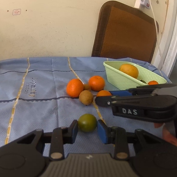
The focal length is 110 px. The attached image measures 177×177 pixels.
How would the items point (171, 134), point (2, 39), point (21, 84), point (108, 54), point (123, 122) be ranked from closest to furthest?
1. point (171, 134)
2. point (123, 122)
3. point (21, 84)
4. point (2, 39)
5. point (108, 54)

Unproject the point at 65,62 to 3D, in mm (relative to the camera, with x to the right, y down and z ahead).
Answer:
(-89, -103, 416)

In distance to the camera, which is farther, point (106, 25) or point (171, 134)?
point (106, 25)

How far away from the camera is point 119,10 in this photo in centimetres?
36.3

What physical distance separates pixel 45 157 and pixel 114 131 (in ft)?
0.233

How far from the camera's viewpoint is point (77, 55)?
45.8 cm

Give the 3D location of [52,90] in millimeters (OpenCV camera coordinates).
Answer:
(-81, 5, 240)

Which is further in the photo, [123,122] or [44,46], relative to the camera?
[44,46]

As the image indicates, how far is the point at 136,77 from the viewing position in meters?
0.321

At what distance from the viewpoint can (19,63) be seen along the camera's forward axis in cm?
35.7

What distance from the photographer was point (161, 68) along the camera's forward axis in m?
0.587

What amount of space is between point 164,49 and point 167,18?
8.61 inches

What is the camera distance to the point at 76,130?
0.408 feet

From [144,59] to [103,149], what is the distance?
0.578 m

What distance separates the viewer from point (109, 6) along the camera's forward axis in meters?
0.345

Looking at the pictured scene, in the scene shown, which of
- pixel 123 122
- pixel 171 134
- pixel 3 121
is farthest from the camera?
pixel 123 122

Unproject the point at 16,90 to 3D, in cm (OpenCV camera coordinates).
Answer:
(-16.5, 0.2, 21.6)

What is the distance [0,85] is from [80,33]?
34.3 centimetres

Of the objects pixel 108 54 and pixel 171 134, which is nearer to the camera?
pixel 171 134

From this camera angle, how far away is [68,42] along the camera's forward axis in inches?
16.25

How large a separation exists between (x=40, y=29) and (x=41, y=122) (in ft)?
1.151

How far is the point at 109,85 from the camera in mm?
313

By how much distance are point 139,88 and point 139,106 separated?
90 mm
